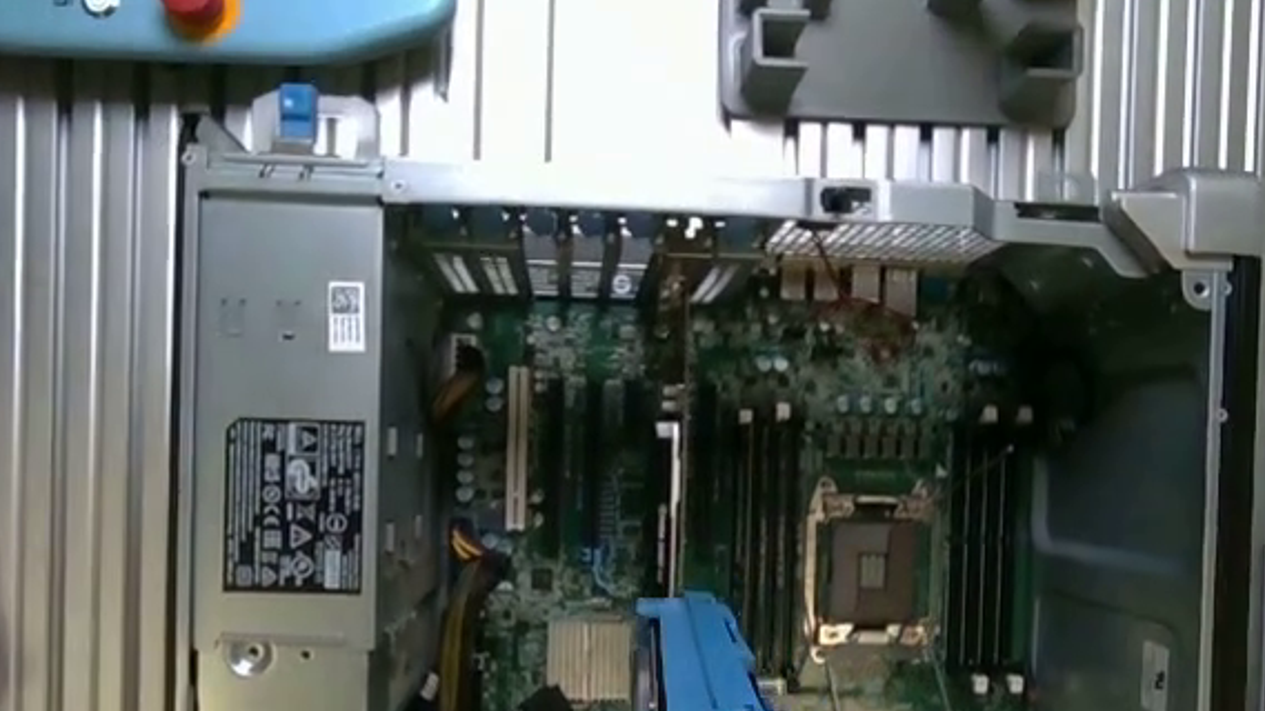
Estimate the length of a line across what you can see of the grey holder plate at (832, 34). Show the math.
Physical size ~ 19.3 cm
Opposite edges: (721, 34), (1081, 34)
Size in the image = 1081 - 721 = 360 px
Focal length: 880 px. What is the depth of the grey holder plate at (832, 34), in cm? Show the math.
Distance from the camera = focal length * physical size / size in the image = 880 * 19.3 / 360 = 47.2 cm
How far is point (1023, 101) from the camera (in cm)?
48.8
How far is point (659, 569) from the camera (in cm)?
41.1
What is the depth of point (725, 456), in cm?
47.7
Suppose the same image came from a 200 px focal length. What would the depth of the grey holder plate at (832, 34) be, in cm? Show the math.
Distance from the camera = focal length * physical size / size in the image = 200 * 19.3 / 360 = 10.7 cm
